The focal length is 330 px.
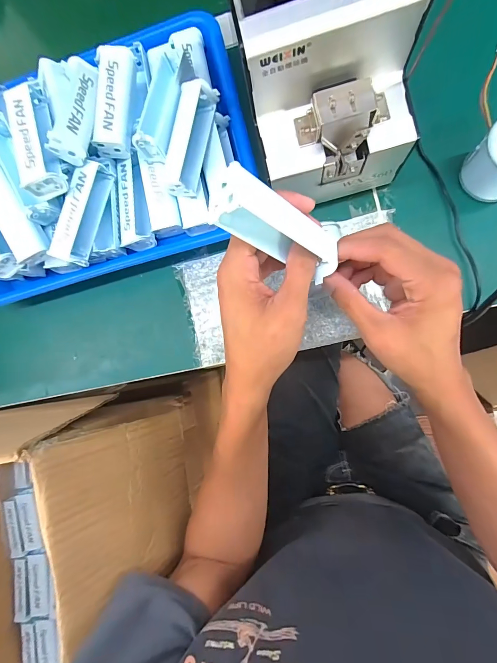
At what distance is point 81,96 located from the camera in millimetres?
313

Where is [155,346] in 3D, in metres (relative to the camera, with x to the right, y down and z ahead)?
(-0.104, 0.016, 0.367)

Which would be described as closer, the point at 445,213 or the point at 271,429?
the point at 445,213

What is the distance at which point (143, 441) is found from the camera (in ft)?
1.169

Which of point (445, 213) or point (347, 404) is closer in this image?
point (445, 213)

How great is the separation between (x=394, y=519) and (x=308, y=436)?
0.439ft

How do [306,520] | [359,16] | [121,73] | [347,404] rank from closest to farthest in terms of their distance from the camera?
1. [359,16]
2. [121,73]
3. [306,520]
4. [347,404]

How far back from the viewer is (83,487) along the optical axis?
11.50 inches

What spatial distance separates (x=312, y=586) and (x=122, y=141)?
44.3 centimetres

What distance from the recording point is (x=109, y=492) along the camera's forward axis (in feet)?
1.017

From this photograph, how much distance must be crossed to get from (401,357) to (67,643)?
33.5 centimetres

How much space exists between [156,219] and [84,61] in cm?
16.2

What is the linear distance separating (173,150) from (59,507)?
339 millimetres

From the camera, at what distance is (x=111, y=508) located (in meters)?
0.308

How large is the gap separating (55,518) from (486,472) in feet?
1.173

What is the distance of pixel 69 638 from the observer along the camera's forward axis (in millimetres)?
252

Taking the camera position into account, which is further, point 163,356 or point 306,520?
point 306,520

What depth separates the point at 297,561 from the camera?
0.309 meters

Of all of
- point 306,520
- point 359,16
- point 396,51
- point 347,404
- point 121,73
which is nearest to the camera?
point 359,16

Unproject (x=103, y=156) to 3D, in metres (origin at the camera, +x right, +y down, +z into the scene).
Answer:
(-0.151, -0.182, 0.340)

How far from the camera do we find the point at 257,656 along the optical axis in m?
0.217

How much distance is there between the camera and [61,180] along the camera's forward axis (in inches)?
12.15

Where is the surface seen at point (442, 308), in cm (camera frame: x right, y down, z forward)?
(13.0, -1.5, 22.0)
